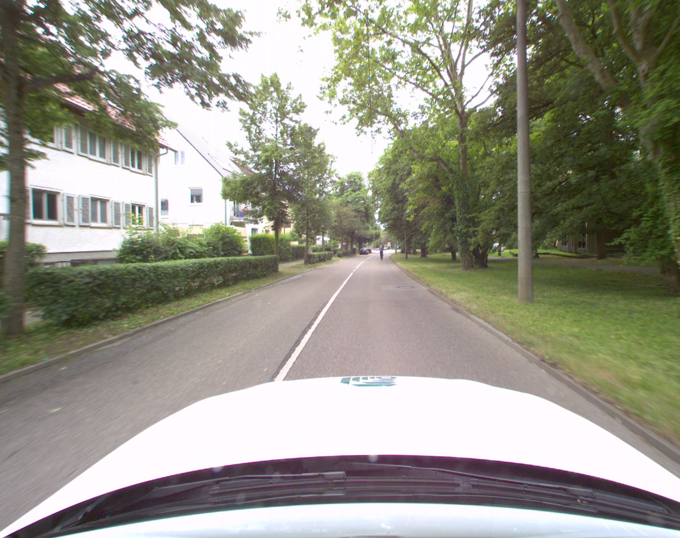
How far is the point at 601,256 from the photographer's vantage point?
24157 millimetres

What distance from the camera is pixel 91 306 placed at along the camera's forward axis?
21.9 ft

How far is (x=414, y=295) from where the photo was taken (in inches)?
433

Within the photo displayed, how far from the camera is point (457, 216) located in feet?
59.1

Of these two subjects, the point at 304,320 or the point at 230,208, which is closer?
the point at 304,320

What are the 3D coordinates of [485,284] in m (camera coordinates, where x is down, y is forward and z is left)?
(0.56, 12.53, -5.48)

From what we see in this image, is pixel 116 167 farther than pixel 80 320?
Yes

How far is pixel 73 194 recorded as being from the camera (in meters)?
14.1

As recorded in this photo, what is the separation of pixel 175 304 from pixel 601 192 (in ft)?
39.2

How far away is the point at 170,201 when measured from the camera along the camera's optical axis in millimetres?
26967

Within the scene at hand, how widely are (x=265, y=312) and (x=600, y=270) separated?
1636cm

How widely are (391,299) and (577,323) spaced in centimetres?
503

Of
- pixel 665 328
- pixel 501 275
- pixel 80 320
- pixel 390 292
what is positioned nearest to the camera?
pixel 665 328

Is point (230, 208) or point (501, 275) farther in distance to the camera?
point (230, 208)

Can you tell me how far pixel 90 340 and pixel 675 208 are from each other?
37.3 feet

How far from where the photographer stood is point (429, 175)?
66.5 feet

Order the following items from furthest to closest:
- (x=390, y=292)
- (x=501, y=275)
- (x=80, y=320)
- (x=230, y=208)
(x=230, y=208) → (x=501, y=275) → (x=390, y=292) → (x=80, y=320)

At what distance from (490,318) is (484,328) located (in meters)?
0.28

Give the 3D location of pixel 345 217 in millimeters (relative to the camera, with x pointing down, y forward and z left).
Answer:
(-8156, 54556, -1111)

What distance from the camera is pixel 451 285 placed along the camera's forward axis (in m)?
11.9

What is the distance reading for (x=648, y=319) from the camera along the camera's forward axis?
19.5 feet

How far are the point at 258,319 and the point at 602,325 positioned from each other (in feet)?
21.7

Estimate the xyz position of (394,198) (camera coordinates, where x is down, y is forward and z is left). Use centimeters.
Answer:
(-734, 3561, -588)
